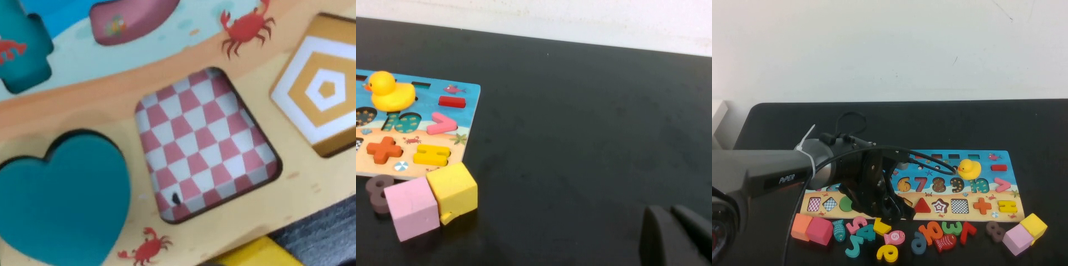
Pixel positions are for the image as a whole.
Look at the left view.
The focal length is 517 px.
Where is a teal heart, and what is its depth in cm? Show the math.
Location: (62, 200)
Endpoints: (36, 258), (82, 132)
Size in the image = sqrt((82 - 36)^2 + (258 - 132)^2) = 134 px
Physical size ≈ 3.4 cm
Distance from the camera = focal length * physical size / size in the image = 517 * 3.4 / 134 = 13.1 cm
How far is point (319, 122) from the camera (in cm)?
13.4
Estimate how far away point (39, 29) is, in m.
0.130
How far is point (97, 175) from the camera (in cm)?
12.7
